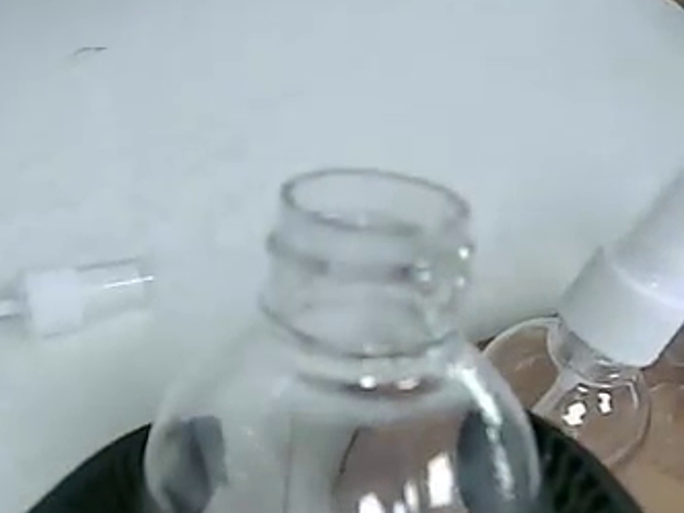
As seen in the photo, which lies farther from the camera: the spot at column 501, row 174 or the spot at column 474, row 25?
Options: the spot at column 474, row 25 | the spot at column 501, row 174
the spot at column 474, row 25
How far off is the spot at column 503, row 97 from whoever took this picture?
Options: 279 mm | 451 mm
451 mm
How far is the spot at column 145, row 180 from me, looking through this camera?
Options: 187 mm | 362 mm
362 mm
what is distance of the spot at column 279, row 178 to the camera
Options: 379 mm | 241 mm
379 mm
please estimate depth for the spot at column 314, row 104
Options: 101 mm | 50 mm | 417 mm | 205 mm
417 mm
